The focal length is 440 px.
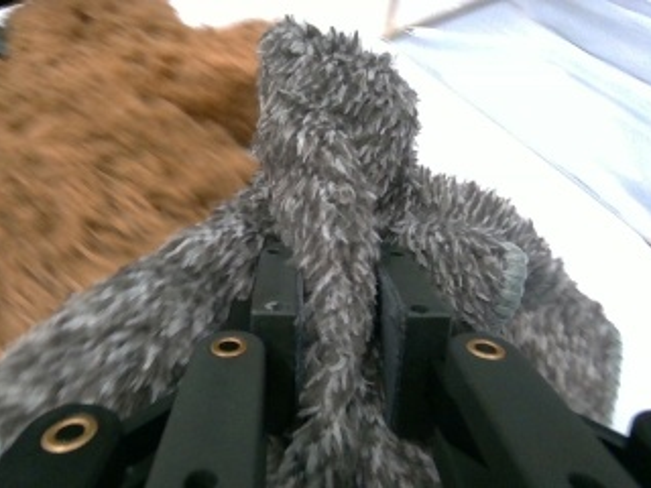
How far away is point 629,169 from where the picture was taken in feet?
0.827

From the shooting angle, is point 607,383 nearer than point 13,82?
Yes

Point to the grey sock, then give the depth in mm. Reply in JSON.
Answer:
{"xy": [334, 173], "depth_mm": 93}

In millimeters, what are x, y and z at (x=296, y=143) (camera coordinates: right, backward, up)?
(-7, -96, 22)

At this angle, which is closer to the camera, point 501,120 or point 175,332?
point 175,332

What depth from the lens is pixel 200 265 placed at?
0.302 ft

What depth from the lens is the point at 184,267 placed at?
9.1 centimetres

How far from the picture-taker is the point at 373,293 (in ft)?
0.282

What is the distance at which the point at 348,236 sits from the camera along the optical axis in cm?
8.8

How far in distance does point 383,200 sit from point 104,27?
16.8 centimetres

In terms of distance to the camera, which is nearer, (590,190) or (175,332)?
(175,332)

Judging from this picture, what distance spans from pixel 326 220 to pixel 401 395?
0.035m

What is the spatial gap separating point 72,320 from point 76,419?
0.097 feet

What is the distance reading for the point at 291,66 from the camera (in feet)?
0.348

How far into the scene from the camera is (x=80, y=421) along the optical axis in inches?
2.11

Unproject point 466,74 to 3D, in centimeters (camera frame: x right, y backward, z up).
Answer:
(9.8, -31.9, 11.9)

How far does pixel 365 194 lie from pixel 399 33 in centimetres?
30.7

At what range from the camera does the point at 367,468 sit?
75 millimetres
